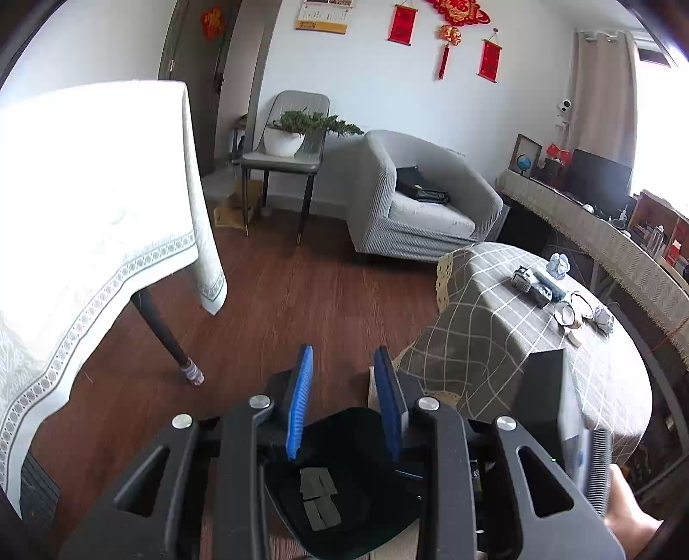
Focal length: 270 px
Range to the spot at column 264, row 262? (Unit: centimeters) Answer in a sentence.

The spot at column 264, row 262 is at a depth of 118.6 cm.

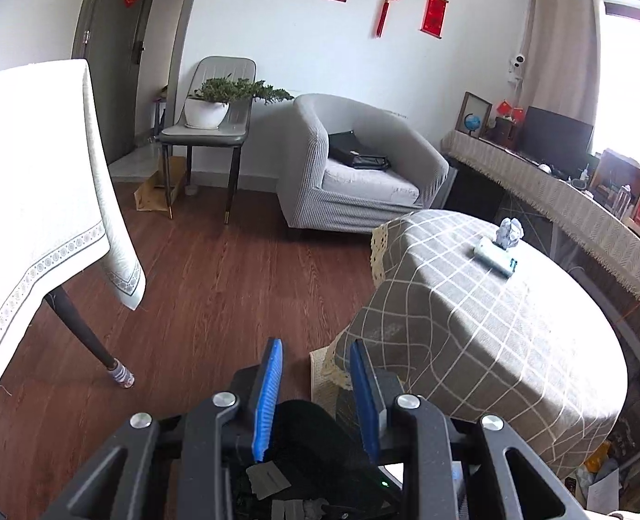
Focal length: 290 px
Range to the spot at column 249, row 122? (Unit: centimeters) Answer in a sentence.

The spot at column 249, row 122 is at a depth of 135.7 cm.

